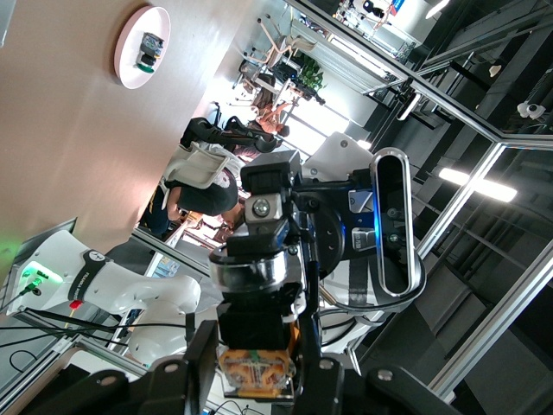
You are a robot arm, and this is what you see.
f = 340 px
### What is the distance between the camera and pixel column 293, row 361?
about 14.2 cm

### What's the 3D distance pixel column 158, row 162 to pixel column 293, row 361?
about 122.0 cm

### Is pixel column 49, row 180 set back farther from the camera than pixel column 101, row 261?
nope

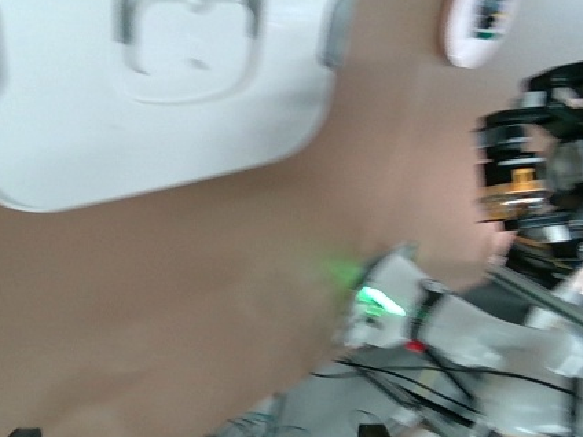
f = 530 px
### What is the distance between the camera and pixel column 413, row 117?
about 92.2 cm

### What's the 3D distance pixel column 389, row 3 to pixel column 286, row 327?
about 55.5 cm

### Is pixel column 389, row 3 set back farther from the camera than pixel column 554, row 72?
yep

